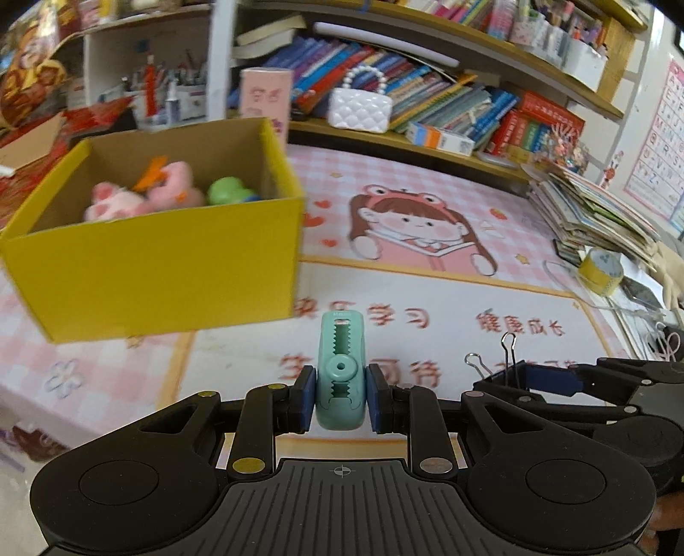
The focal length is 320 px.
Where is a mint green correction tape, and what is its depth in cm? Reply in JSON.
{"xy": [341, 368], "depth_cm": 13.6}
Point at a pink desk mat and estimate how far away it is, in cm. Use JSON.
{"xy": [428, 205], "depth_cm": 48.6}
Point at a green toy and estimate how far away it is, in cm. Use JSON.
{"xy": [227, 190], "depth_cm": 33.6}
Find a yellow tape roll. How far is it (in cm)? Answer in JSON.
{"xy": [601, 272], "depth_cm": 39.6}
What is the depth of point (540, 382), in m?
0.192
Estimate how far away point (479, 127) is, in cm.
62.5
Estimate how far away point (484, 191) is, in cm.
60.3
